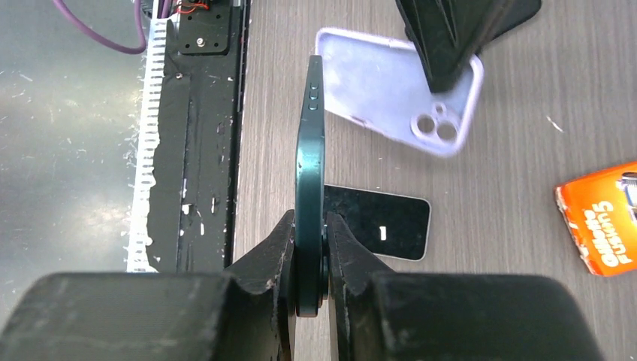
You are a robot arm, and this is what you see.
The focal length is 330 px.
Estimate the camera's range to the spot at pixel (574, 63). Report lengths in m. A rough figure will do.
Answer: 0.38 m.
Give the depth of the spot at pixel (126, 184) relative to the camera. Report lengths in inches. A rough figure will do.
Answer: 17 in.
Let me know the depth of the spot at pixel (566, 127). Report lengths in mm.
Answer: 369 mm.
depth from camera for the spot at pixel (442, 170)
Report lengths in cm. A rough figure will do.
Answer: 38 cm.
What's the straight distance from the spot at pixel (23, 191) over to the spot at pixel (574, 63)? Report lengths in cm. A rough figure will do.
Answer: 72 cm.
